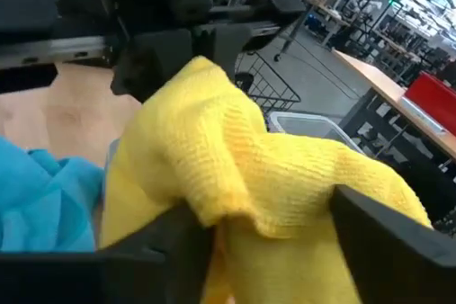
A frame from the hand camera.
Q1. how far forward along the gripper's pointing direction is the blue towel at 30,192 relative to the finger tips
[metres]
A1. 0.14

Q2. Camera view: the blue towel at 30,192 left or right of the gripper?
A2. left

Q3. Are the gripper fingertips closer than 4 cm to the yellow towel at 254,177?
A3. Yes

